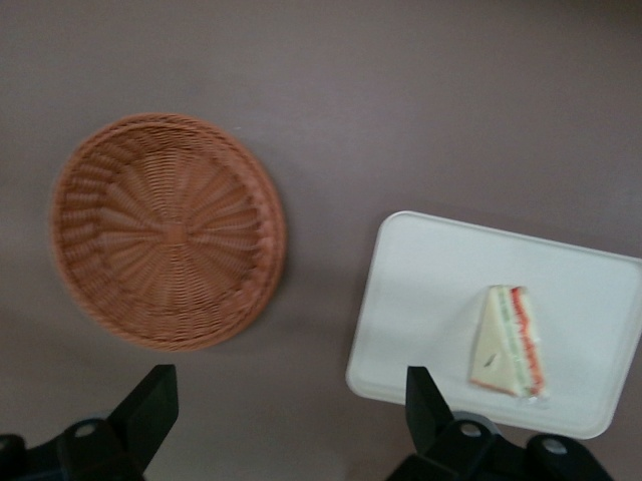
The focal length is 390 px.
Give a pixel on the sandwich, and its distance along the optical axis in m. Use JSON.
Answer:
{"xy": [510, 341], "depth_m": 0.477}

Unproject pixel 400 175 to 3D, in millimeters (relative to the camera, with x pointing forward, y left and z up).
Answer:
(510, -101, 92)

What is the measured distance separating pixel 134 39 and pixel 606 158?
0.62 m

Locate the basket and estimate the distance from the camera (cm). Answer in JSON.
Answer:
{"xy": [165, 230], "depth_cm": 51.5}

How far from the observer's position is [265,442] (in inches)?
22.30

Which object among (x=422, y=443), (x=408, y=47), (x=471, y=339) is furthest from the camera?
(x=471, y=339)

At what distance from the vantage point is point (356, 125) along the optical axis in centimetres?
50.2

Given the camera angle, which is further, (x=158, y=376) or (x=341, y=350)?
(x=341, y=350)

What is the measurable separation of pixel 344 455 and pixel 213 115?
0.51 m

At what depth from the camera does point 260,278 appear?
0.50 meters

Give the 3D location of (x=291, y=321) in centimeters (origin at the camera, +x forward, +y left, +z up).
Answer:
(54.0, 4.5, -10.5)

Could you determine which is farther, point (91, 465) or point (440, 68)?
point (440, 68)

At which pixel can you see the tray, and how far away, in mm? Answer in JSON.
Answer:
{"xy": [430, 302], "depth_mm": 532}

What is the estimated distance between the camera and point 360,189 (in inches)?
20.20

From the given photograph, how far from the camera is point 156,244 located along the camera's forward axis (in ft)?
1.70

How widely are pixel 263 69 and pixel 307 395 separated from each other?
17.57 inches

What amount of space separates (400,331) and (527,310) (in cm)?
16.5

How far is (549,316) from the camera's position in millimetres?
531

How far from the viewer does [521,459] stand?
0.321ft

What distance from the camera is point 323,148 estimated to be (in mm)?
507
